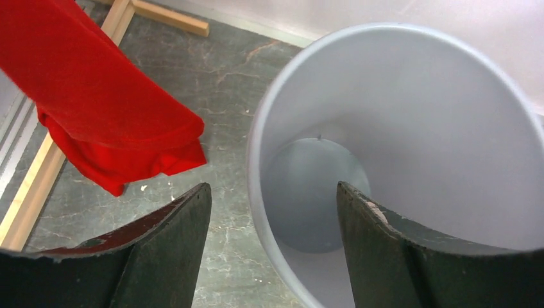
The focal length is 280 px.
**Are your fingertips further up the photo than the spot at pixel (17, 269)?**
yes

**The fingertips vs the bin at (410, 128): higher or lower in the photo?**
lower

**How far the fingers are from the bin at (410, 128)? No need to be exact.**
23 cm

